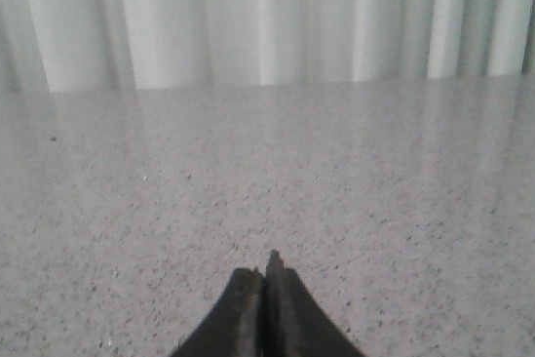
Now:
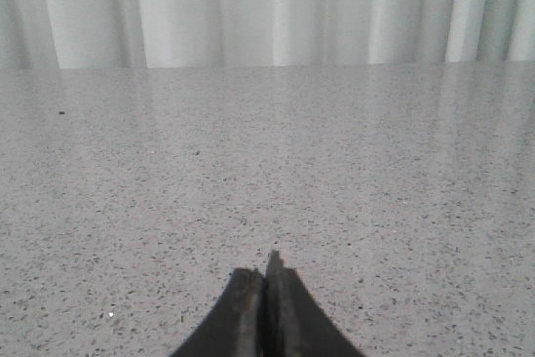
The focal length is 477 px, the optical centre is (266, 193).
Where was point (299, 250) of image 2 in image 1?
hidden
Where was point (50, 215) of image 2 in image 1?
[47, 244]
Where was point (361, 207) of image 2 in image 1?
[347, 229]
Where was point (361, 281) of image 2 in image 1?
[348, 303]
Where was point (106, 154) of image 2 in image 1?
[100, 180]
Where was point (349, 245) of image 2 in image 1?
[337, 268]
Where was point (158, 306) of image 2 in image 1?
[155, 334]
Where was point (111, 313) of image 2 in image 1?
[110, 342]
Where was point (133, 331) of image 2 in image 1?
out of view
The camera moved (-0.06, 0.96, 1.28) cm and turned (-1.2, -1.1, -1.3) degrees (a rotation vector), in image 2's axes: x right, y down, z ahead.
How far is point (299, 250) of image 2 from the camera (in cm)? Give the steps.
Match in image 1: hidden, so can't triangulate
Depth by eye ≈ 26.2 cm
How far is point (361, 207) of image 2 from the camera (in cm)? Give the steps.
Match in image 1: (347, 229)
Lens distortion: small
With the camera's turn undone = (347, 229) rotated by (1.2, 1.1, 1.3) degrees = (356, 221)
Disparity in y = 221 - 207 = 14 px
Pixels from centre = 221 - 193 = 28 px
Depth = (focal length × move down - pixels from centre × move ahead) / disparity = (477 × 0.96 - 28 × 1.28) / 14 = (457.92 - 35.84) / 14 = 422.08 / 14 = 30.1 cm
